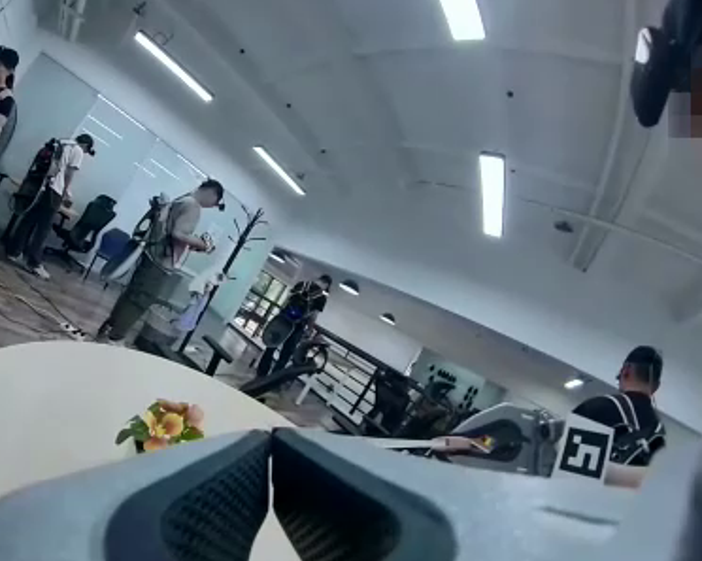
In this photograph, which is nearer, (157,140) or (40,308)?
(40,308)

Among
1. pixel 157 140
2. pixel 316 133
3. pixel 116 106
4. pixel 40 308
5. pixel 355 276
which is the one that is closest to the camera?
pixel 40 308

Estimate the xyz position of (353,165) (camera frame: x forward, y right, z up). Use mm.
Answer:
(4815, 101, 1976)

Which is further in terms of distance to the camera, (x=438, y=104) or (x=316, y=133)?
(x=316, y=133)

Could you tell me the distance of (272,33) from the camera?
267.7cm

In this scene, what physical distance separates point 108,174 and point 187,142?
1.41 metres

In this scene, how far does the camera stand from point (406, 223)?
501.3 centimetres

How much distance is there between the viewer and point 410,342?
5.12 m

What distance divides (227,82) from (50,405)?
188.96 inches

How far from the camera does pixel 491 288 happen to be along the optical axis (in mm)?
4170

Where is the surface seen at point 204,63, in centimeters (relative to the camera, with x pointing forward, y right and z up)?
(319.5, -191.3, 323.2)

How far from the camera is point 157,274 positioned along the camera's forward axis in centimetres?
198.4

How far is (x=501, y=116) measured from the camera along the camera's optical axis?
2667 mm

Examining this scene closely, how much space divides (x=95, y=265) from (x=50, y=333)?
2496 millimetres

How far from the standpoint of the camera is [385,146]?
13.087 feet

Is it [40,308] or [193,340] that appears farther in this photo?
[193,340]

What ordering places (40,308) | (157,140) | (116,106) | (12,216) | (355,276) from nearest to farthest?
(40,308), (12,216), (116,106), (157,140), (355,276)

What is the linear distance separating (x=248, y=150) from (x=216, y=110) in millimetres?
963

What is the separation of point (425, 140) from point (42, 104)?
16.529 feet

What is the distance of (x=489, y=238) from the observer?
4369mm

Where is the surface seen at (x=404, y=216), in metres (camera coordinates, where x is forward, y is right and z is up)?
(5.069, 0.955, 1.113)

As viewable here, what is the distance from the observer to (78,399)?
32.8 cm

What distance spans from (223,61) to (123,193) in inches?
94.79
